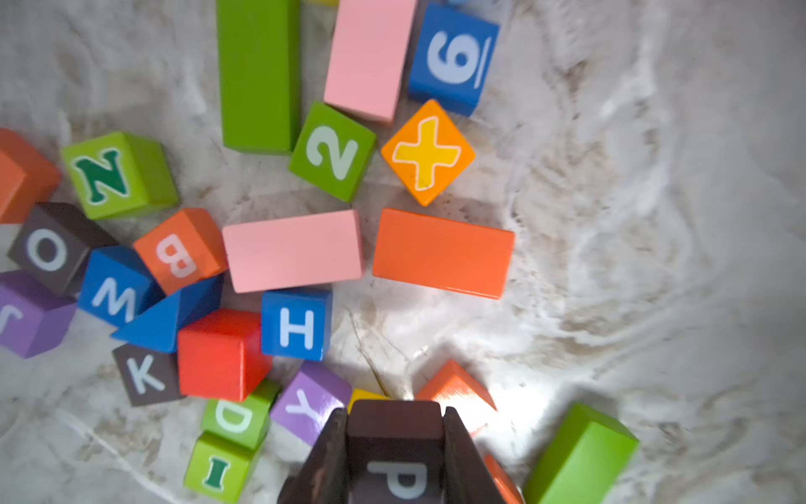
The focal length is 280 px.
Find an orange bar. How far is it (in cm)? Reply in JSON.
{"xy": [438, 253], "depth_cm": 12.3}
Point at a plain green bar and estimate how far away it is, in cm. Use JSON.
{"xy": [258, 25], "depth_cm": 10.9}
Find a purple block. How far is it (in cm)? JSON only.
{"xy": [317, 392], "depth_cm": 13.5}
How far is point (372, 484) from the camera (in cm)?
8.0
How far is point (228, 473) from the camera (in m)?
0.14
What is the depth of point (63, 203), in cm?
13.5
